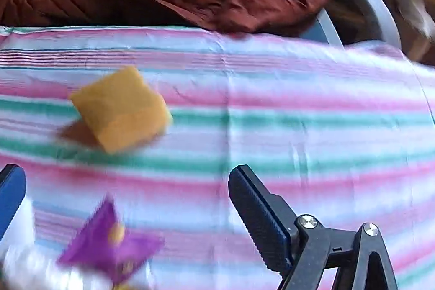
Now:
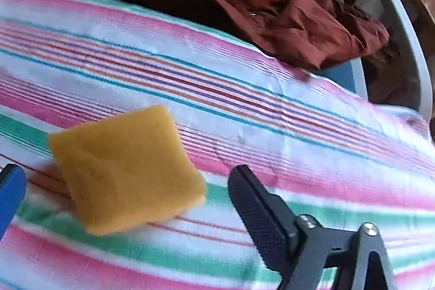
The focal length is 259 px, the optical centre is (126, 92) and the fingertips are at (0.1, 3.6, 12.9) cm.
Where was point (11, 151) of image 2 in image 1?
[48, 121]
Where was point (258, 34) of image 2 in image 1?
[204, 21]
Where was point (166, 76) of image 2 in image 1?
[139, 58]
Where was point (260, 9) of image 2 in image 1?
[207, 5]
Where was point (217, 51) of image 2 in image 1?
[171, 37]
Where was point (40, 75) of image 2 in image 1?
[59, 76]
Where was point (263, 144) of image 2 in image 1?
[212, 82]
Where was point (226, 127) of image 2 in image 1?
[182, 77]
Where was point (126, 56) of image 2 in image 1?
[111, 53]
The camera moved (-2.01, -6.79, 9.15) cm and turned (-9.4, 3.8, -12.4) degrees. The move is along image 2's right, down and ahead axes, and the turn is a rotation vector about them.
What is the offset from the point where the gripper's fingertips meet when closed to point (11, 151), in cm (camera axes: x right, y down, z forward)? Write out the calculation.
Same point in image 1: (48, 121)
Lens distortion: significant, but it mostly cancels in the depth
Without the rotation = (48, 121) rotated by (9.4, -3.8, 12.4) degrees = (29, 59)
Shift in y = 59 - 151 = -92 px
Pixels from centre = 59 - 92 = -33 px
Depth = (focal length * move down - pixels from centre * move ahead) / shift = (259 * (-6.79) - (-33) * 9.15) / (-92) = (-1758.61 - (-301.95)) / (-92) = -1456.66 / (-92) = 15.8 cm
Right of the camera ≈ -7.8 cm
Down from the camera ≈ 4.0 cm
From the fingertips = (right, down, depth) - fingertips = (-7.8, 4.0, 15.8) - (0.1, 3.6, 12.9) = (-7.9, 0.4, 2.9) cm
Between the fingers? no
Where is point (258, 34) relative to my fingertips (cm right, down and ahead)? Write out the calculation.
Same point in image 1: (204, 21)
Lens distortion: too large to triangulate
Depth by eye ≈ 21.5 cm
Right of the camera ≈ 12.3 cm
Down from the camera ≈ -5.4 cm
From the fingertips = (right, down, depth) - fingertips = (12.3, -5.4, 21.5) - (0.1, 3.6, 12.9) = (12.2, -9.0, 8.6) cm
Between the fingers? no
